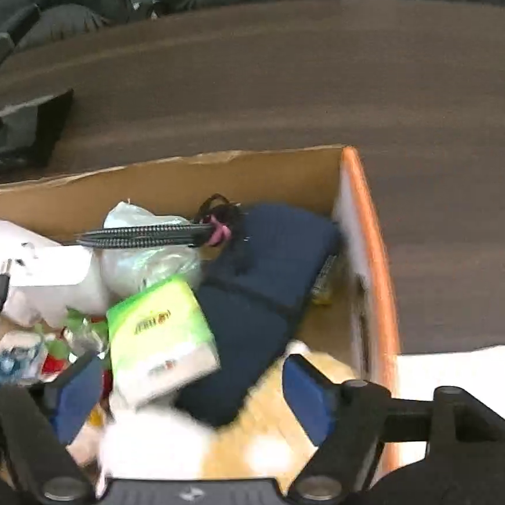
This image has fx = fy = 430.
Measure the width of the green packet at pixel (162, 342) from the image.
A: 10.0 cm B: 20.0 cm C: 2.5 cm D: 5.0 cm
D: 5.0 cm
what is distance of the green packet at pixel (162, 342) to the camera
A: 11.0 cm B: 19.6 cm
B: 19.6 cm
